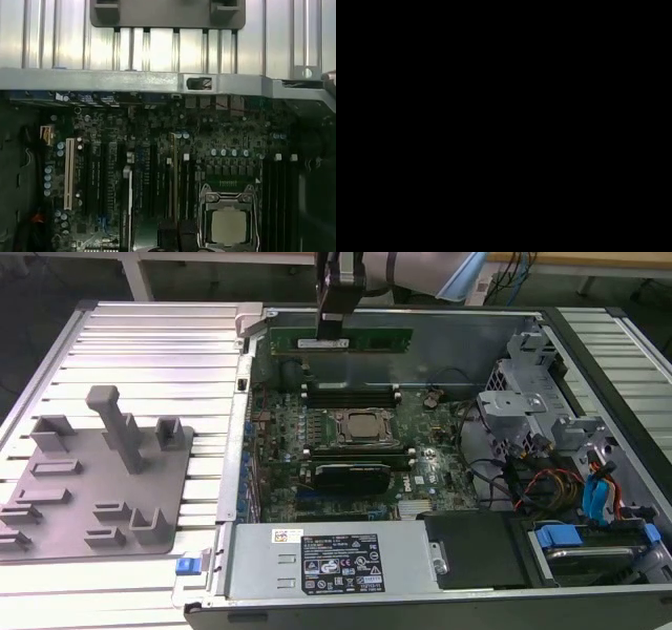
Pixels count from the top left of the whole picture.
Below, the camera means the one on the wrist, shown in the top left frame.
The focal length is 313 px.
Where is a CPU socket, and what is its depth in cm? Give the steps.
Pixel: (228, 225)
Edges: (199, 221), (257, 221)
Apparent size = 257 − 199 = 58 px
Actual size ≈ 7.3 cm
Depth = focal length × actual size / apparent size = 313 × 7.3 / 58 = 39.4 cm
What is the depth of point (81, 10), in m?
0.41
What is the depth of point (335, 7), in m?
0.43
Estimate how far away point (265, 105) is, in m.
0.40
